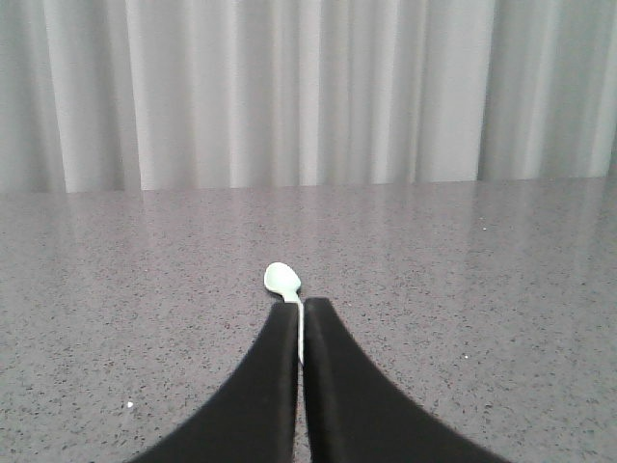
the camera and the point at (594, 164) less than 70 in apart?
yes
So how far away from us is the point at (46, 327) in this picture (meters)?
Looks like 0.374 m.
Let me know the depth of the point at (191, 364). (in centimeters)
Roughly 32.8 cm.
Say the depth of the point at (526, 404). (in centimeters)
The camera is 28.9 cm from the point at (526, 404).
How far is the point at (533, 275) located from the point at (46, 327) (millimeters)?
Best guess: 431 mm.
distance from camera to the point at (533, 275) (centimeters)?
The point at (533, 275) sits about 46.1 cm away.
